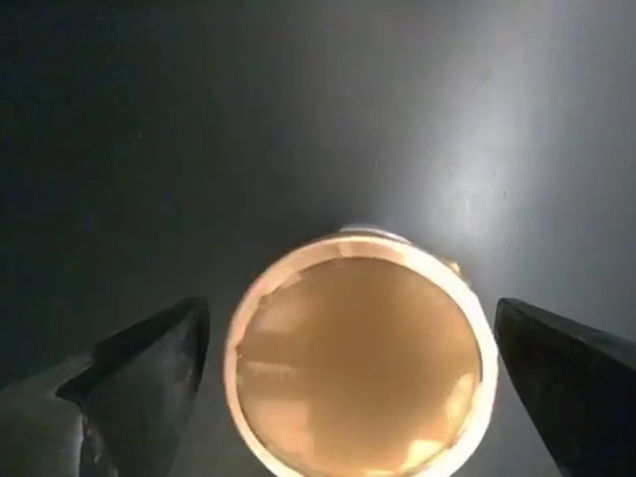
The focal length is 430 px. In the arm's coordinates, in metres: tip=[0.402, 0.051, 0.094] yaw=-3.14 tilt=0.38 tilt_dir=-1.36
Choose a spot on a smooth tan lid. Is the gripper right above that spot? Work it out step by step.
Smooth tan lid: at (357, 351)
Going straight down, the gripper lands at: (356, 316)
Error right in the picture ~ 0.000 m
Error up in the picture ~ -0.006 m
Picture right, in the arm's axes = (cos(yaw), sin(yaw)) = (cos(-3.14), sin(-3.14)) = (-1.000, -0.002)
Picture up, in the arm's axes = (-sin(yaw), cos(yaw)) = (0.002, -1.000)
Move = error right * picture right + error up * picture up = 0.000 * (-1.000, -0.002) + (-0.006) * (0.002, -1.000) = (0.000, 0.006) m
New position = tip + move = (0.402, 0.051) + (0.000, 0.006) = (0.402, 0.057) m
Distance to move = sqrt(0.000**2 + 0.006**2) = 0.006 m
Lined up (within 0.02 m)? 0.006 < 0.02, so yes
